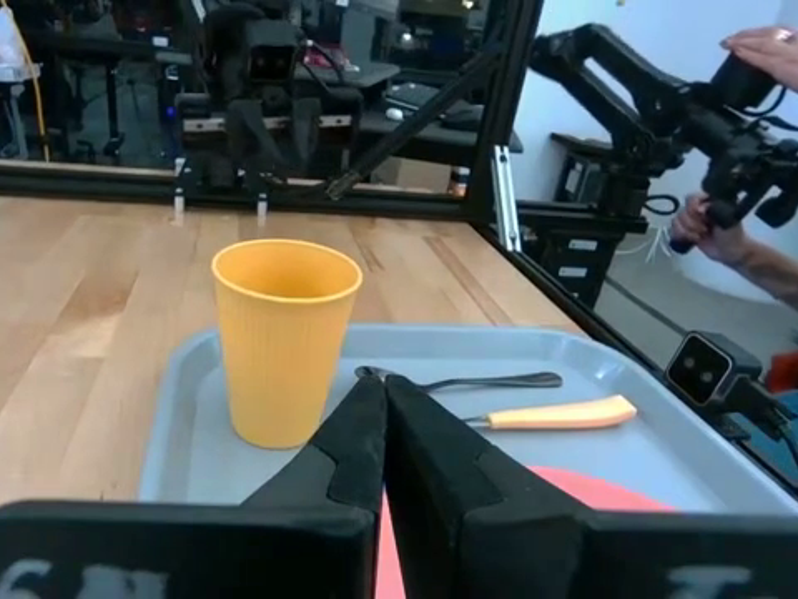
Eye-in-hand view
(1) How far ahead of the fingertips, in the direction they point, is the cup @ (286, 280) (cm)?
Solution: ~21.7cm.
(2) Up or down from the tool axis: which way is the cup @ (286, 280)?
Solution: Down.
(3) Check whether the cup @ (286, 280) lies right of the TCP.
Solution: No.
